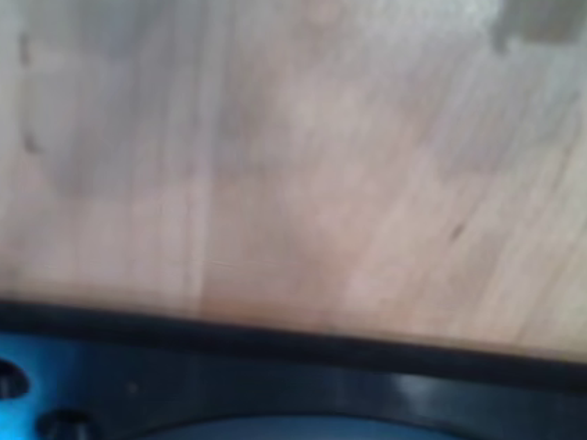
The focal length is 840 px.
Need the farther of the spot at column 408, row 68 and the spot at column 61, row 256 from the camera. Answer in a sentence.
Answer: Depth comparison of the spot at column 408, row 68 and the spot at column 61, row 256: the farther is the spot at column 61, row 256.
How far back from the lens is the spot at column 114, row 43? Answer in a sentence.
Answer: Relative to the camera, the spot at column 114, row 43 sits at a depth of 10.0 cm.
From where the camera is, is the spot at column 299, row 58 the more distant one compared to the spot at column 412, row 372? (Y/N)
Answer: N.
Estimate the camera's range to the spot at column 268, row 4. Answer in a sentence.
Answer: The depth of the spot at column 268, row 4 is 9.7 cm.
I'd like the distance from the camera to the spot at column 221, row 179. Answer in a sentence.
Answer: Relative to the camera, the spot at column 221, row 179 sits at a depth of 11.4 cm.
Please estimate how far the spot at column 299, row 58 lies from the spot at column 268, row 4. Reply in plain English.
Answer: Straight-line distance, the spot at column 299, row 58 to the spot at column 268, row 4: 0.8 cm.
